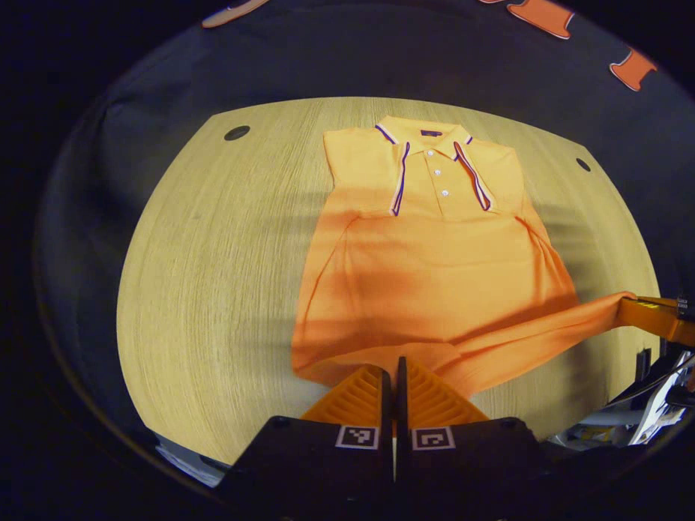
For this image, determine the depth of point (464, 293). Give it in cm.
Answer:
23.6 cm
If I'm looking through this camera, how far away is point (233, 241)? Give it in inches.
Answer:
11.2 in
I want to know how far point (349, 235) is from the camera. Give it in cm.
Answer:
27.2 cm
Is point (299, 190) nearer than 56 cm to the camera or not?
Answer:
yes
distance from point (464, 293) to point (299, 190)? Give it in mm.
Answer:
257 mm
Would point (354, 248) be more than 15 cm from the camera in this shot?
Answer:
yes
